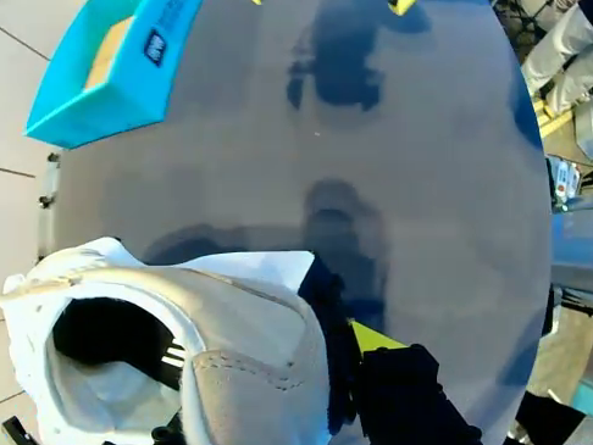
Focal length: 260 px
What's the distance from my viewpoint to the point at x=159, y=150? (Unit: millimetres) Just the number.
352
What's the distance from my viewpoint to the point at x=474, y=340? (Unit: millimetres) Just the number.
283
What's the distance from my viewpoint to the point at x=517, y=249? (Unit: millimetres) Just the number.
281
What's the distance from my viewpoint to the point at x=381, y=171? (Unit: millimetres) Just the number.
312
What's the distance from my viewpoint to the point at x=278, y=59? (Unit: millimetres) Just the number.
337
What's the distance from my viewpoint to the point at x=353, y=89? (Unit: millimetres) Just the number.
321
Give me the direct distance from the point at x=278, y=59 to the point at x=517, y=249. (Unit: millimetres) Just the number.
467
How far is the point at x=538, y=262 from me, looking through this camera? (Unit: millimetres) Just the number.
273
